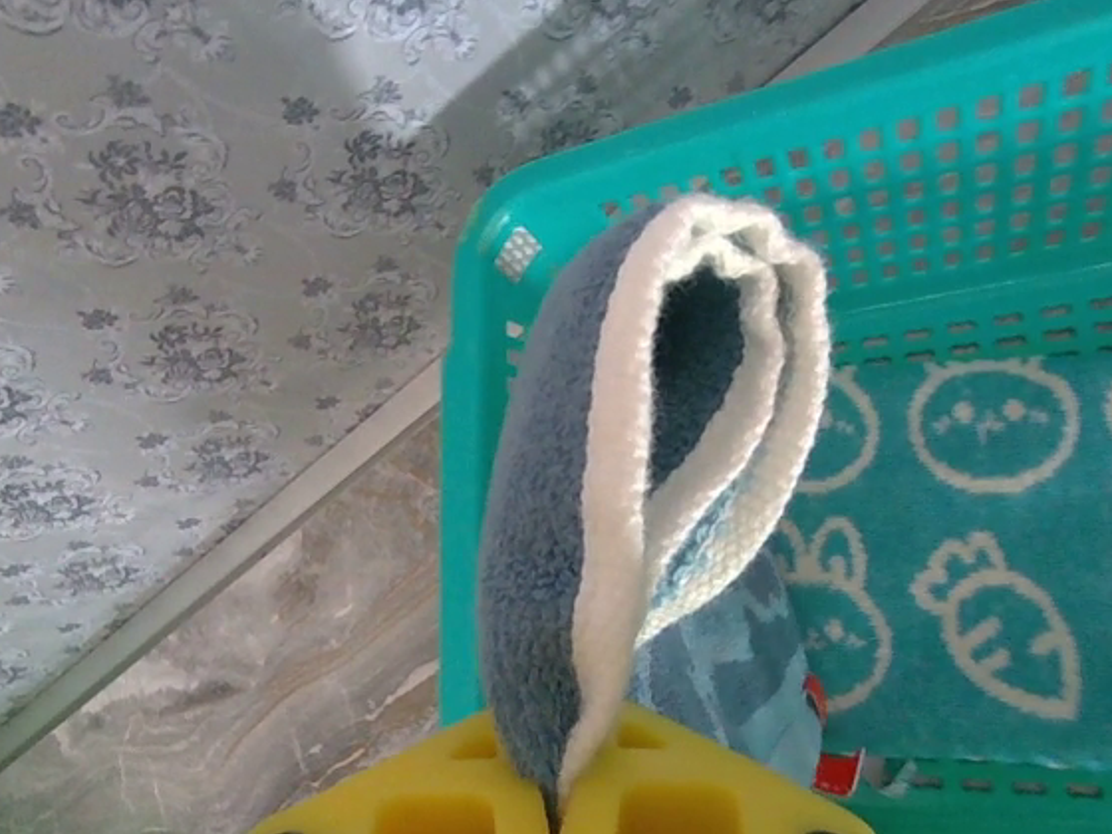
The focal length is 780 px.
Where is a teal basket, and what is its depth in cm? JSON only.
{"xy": [975, 173], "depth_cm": 24.1}
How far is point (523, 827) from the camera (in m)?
0.065
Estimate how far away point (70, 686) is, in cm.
49.1
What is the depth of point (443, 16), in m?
0.267
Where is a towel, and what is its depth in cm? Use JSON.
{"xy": [672, 382], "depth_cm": 9.7}
